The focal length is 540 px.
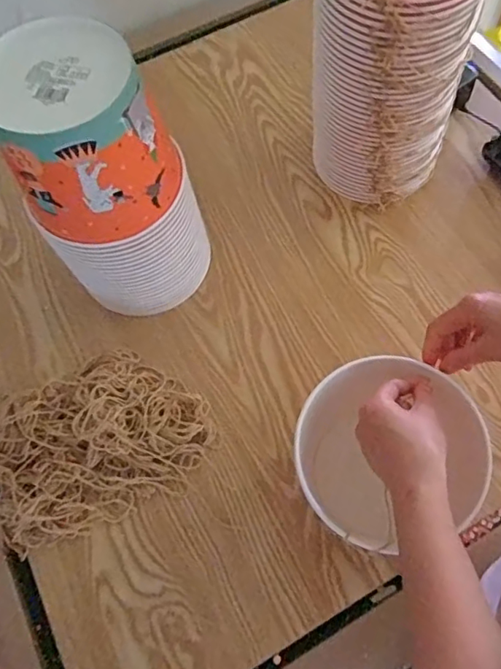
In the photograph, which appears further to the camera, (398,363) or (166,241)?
(166,241)

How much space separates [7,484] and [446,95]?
0.62m

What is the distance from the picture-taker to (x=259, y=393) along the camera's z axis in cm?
62.0

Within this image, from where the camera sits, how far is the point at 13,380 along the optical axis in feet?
2.13

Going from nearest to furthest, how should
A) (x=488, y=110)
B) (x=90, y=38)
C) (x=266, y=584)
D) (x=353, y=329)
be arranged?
(x=90, y=38), (x=266, y=584), (x=353, y=329), (x=488, y=110)

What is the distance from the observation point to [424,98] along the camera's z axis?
0.53 meters

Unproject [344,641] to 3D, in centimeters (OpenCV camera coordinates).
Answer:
(9.3, 30.0, 52.9)

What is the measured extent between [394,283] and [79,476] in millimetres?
419

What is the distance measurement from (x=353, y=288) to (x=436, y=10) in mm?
307

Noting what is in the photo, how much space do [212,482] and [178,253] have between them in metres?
0.27

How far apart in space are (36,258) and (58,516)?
0.33 m

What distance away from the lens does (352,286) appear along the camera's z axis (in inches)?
25.92

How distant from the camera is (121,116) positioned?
437mm

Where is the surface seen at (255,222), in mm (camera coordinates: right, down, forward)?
(8, -149, 710)

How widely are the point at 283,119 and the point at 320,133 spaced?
0.16m

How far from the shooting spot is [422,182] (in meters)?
0.69

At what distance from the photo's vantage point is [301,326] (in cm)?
64.8

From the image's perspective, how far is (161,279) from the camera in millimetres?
662

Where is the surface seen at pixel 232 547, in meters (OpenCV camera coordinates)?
(-0.017, 0.219, 0.561)

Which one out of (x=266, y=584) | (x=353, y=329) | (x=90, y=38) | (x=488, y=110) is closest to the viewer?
(x=90, y=38)

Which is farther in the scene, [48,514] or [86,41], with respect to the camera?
[48,514]

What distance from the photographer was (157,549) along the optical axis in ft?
1.84
